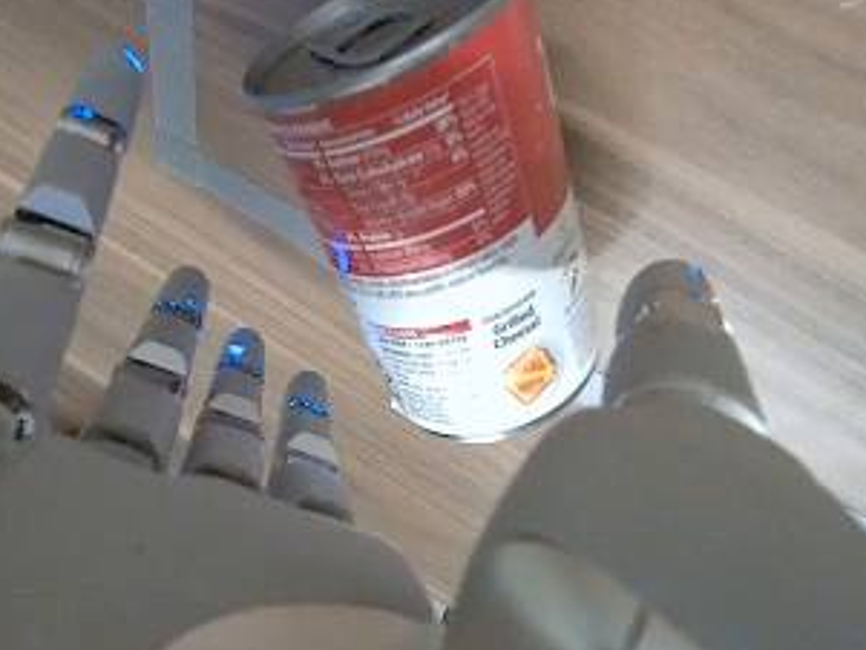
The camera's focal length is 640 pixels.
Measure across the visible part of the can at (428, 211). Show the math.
Real size ~ 5.9 cm
Edge pixels: (329, 258), (563, 148)
Apparent size = sqrt((563 - 329)**2 + (258 - 148)**2) = 259 px
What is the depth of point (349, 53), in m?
0.135
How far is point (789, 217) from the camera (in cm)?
16.6
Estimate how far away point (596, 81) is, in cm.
16.6
